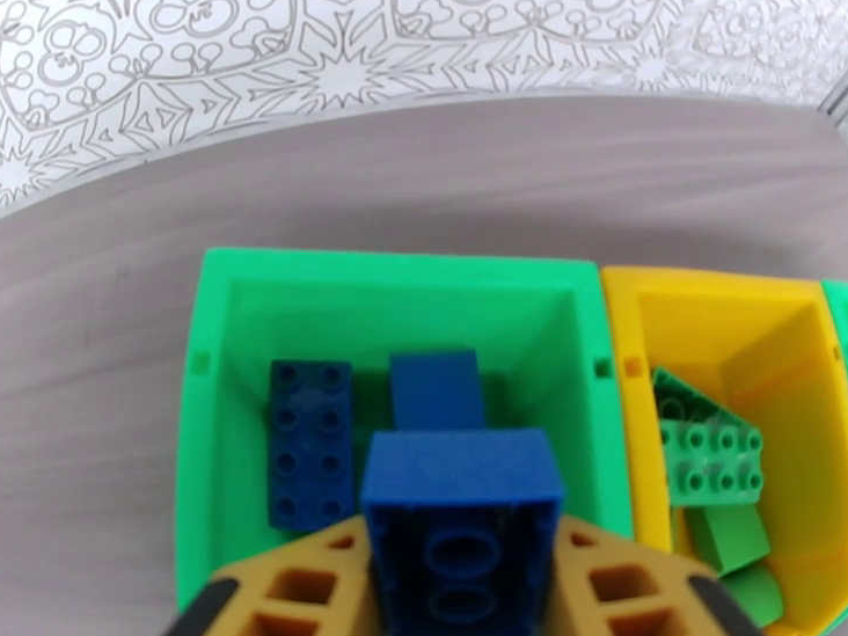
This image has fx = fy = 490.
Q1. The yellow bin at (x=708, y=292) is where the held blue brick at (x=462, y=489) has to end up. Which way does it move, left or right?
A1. Right.

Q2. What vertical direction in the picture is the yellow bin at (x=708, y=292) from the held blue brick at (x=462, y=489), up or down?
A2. Up.

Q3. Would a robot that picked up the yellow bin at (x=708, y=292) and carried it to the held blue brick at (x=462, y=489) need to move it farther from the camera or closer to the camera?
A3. Closer.

